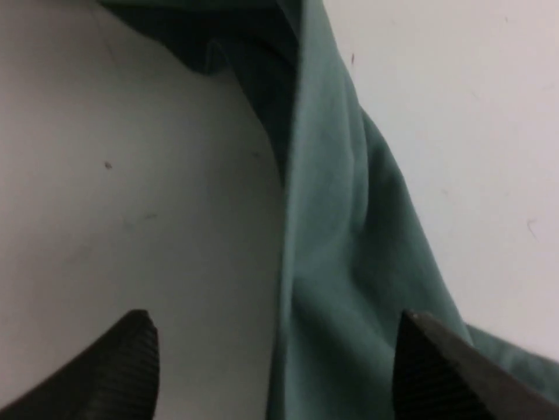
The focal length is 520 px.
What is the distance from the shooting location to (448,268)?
19.5 centimetres

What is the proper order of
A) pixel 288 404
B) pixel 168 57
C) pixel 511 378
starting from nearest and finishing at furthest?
pixel 511 378 → pixel 288 404 → pixel 168 57

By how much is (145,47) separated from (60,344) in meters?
0.12

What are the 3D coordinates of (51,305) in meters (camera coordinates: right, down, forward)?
(-0.071, 0.030, 0.164)

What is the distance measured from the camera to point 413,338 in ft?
0.35

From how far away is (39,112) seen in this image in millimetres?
195

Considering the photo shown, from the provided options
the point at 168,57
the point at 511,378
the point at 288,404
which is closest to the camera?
the point at 511,378

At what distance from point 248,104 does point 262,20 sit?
0.03m

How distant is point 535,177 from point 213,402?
0.16 meters

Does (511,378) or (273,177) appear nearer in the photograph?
(511,378)

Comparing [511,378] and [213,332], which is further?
[213,332]

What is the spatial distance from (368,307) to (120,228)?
0.09 m

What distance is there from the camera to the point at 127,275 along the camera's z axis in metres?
0.17

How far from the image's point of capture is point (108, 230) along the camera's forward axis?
17.9 cm

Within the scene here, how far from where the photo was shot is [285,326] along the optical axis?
169 millimetres

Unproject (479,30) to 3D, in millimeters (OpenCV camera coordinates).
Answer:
(97, -87, 259)

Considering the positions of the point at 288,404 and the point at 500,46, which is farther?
the point at 500,46

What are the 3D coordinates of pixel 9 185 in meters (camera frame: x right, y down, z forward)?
(-0.093, -0.008, 0.180)

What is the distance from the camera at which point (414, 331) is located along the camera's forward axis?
0.348ft

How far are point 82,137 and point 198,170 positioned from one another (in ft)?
0.14

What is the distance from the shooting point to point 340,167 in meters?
0.18

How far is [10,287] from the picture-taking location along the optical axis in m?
0.16
